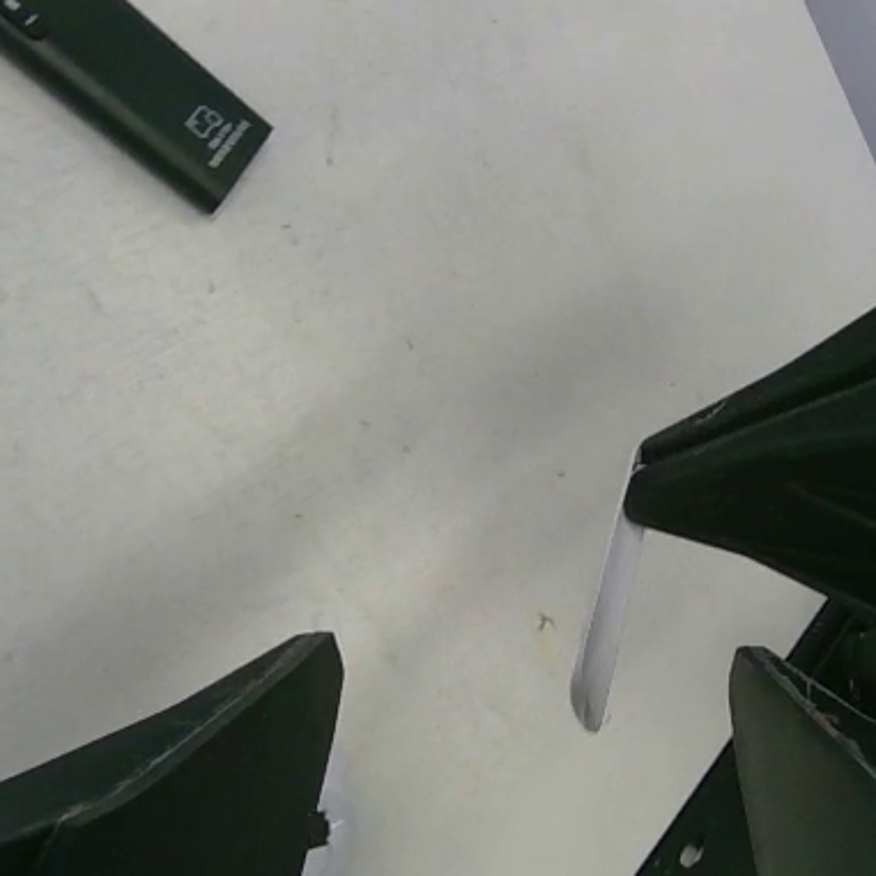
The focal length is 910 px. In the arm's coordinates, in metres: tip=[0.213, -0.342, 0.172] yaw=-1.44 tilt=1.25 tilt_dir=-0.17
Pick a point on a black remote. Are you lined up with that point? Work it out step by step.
Black remote: pixel (93, 47)
Where the gripper would land if lowered vertically: (198, 712)
Error right in the picture ≈ -0.059 m
Error up in the picture ≈ 0.182 m
Picture right, in the arm's axes = (cos(yaw), sin(yaw)) = (cos(-1.44), sin(-1.44)) = (0.130, -0.991)
Picture up, in the arm's axes = (-sin(yaw), cos(yaw)) = (0.991, 0.130)
Move = error right * picture right + error up * picture up = -0.059 * (0.130, -0.991) + 0.182 * (0.991, 0.130) = (0.173, 0.082) m
Target = tip + move = (0.213, -0.342) + (0.173, 0.082) = (0.386, -0.260) m
Distance to move = sqrt(0.173^2 + 0.082^2) = 0.191 m
Lined up (within 0.02 m)? 0.191 >= 0.02, so no
